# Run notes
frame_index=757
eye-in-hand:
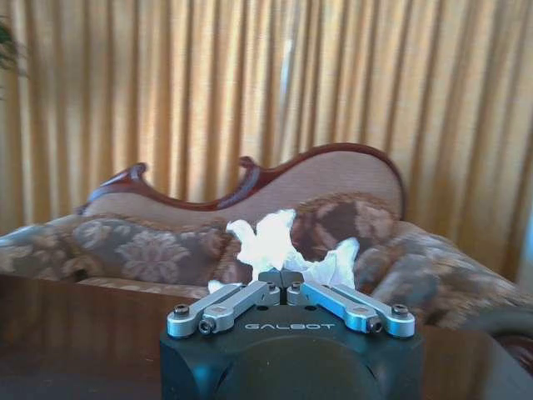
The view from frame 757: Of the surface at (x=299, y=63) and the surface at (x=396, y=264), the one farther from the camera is the surface at (x=299, y=63).
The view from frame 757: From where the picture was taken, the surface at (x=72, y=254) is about 145 cm away.
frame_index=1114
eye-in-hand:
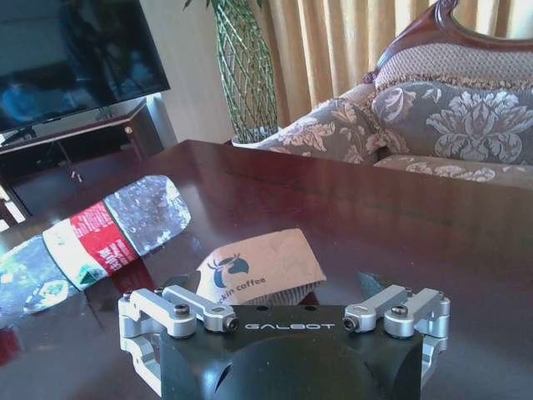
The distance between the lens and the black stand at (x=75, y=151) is 208 cm.
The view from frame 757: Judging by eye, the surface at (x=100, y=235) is 145 cm from the camera.
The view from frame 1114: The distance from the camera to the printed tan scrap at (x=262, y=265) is 22 cm.
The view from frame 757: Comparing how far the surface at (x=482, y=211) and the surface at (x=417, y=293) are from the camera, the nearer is the surface at (x=417, y=293).
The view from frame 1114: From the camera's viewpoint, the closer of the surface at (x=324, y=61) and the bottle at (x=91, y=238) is the bottle at (x=91, y=238).
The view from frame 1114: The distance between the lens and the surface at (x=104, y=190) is 51 cm.
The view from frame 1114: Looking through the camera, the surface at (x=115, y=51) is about 197 cm away.
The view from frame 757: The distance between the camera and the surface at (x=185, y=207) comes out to 170 cm.
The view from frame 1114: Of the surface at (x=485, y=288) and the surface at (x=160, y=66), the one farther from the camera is the surface at (x=160, y=66).
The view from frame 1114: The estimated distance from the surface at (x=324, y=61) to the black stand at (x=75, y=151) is 176 cm.
